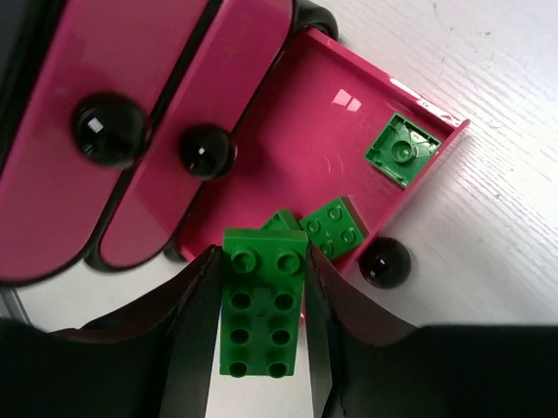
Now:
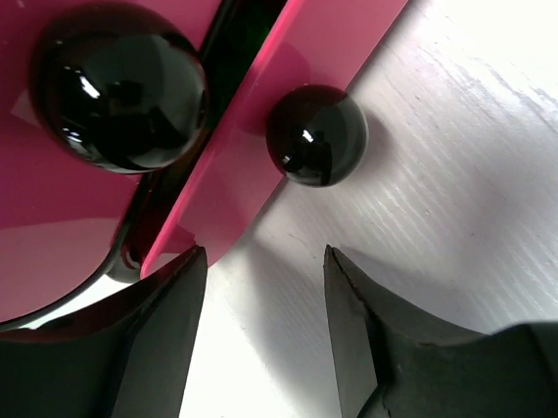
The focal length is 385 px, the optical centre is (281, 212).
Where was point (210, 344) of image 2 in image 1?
hidden
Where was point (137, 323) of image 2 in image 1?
on the gripper
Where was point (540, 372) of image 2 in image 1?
on the gripper
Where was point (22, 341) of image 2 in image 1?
on the gripper
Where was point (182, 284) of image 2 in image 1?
on the gripper
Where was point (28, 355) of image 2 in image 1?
on the gripper
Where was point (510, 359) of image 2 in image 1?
on the gripper
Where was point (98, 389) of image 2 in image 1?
on the gripper
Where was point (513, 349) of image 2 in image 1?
on the gripper
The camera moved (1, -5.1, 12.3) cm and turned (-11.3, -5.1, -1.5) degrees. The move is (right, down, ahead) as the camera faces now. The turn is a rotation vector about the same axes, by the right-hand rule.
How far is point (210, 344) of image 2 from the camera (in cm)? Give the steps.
Match in image 1: hidden, so can't triangulate
Depth by eye ≈ 20.6 cm
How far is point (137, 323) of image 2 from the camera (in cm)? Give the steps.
Match in image 1: it moves with the camera, so can't triangulate
Depth by eye ≈ 8.0 cm
